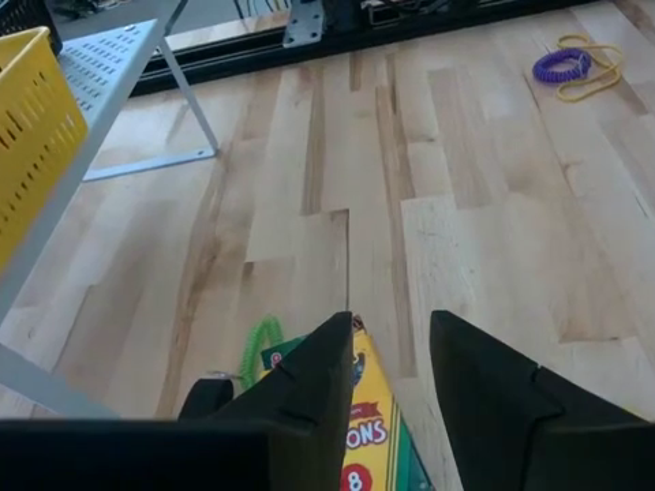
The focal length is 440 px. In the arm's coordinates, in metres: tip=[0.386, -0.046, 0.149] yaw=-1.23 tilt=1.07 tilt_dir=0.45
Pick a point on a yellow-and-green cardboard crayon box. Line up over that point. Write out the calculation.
Yellow-and-green cardboard crayon box: at (384, 468)
Where the gripper would land: (435, 486)
Error right in the image ≈ -0.025 m
Error up in the image ≈ 0.007 m
Image right, in the arm's axes = (cos(yaw), sin(yaw)) = (cos(-1.23), sin(-1.23)) = (0.334, -0.942)
Image up, in the arm's axes = (-sin(yaw), cos(yaw)) = (0.942, 0.334)
Move = error right × image right + error up × image up = -0.025 × (0.334, -0.942) + 0.007 × (0.942, 0.334) = (-0.002, 0.026) m
Goal = tip + move = (0.386, -0.046) + (-0.002, 0.026) = (0.384, -0.020) m
Distance to move = √((-0.002)² + 0.026²) = 0.026 m
Lined up before the move (within 0.02 m)? 0.026 ≥ 0.02, so no
